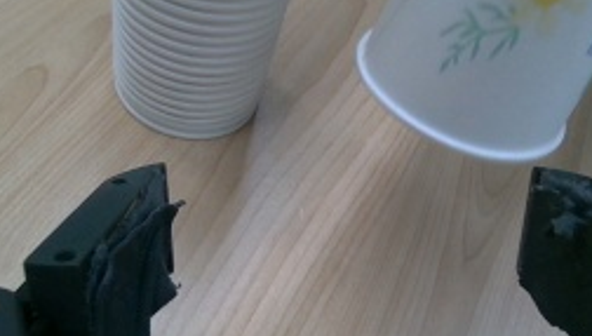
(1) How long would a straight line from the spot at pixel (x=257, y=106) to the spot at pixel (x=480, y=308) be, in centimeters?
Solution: 14.5 cm
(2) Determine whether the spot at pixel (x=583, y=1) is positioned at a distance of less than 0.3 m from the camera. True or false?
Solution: true
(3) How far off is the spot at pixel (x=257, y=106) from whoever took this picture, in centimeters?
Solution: 26.5 cm
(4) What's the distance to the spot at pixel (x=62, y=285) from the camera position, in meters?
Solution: 0.067 m
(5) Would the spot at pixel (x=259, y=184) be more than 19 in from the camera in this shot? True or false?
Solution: false
